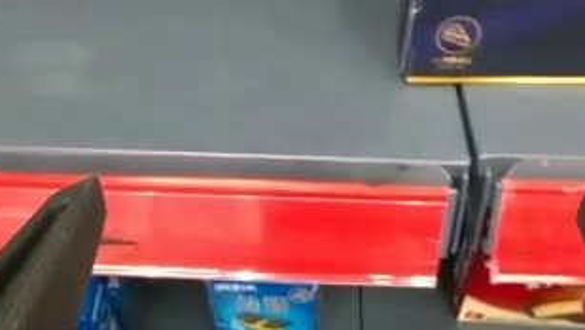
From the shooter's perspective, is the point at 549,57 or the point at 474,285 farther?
the point at 474,285

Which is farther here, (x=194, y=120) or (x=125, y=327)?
(x=125, y=327)

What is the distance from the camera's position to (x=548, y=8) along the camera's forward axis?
229 millimetres

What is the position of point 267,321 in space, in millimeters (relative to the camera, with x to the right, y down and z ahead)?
(-22, 144, 556)

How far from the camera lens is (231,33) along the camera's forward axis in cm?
27.9

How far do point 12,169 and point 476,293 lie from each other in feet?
1.598

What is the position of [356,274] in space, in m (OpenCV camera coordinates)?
(0.025, 0.042, 0.233)

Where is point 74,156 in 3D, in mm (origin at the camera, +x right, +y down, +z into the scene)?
(-79, -3, 226)

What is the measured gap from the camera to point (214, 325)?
24.42 inches

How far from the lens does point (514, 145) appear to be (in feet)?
0.745

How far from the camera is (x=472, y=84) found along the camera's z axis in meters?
0.253

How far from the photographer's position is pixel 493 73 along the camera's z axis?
0.817ft

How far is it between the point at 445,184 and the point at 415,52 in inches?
2.20

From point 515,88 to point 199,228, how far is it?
0.137 metres

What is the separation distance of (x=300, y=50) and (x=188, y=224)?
0.305 ft

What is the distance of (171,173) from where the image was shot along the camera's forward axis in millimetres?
226

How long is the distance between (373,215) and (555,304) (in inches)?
18.13

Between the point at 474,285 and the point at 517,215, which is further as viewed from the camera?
the point at 474,285

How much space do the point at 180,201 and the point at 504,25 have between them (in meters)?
0.137

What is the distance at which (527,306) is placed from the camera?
607 mm

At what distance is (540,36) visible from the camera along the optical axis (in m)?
0.237
